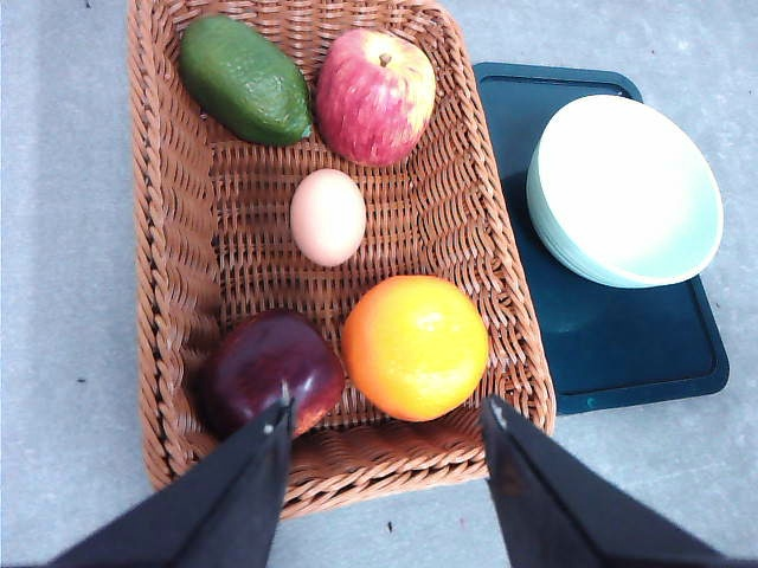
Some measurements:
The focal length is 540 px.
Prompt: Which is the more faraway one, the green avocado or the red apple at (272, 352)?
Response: green avocado

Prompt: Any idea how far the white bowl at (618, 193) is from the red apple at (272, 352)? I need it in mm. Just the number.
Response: 300

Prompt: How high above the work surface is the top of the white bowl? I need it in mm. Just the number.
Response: 61

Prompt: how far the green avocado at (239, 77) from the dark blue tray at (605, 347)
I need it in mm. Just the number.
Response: 292

